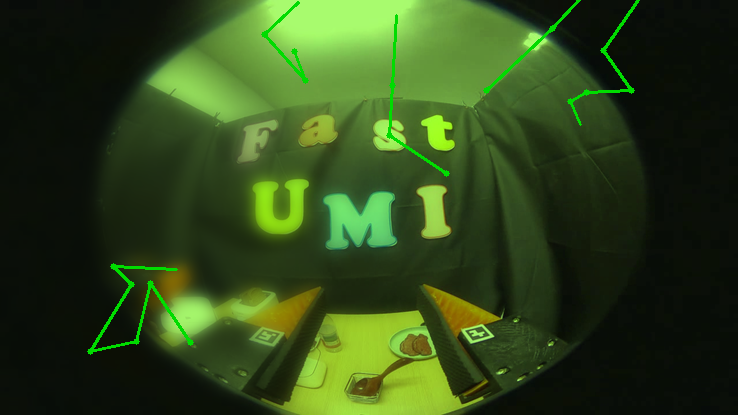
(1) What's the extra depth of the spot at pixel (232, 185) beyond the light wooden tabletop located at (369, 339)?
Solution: 0.307 m.
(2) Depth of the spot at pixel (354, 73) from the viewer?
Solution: 1.749 m.
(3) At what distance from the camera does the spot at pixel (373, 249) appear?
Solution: 0.931 m.
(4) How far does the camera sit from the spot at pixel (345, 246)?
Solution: 0.928 m.
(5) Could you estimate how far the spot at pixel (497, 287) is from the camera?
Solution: 0.873 m.
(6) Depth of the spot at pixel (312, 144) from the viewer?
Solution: 1.003 m.
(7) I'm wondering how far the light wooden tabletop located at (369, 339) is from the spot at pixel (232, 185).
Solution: 1.120 m.
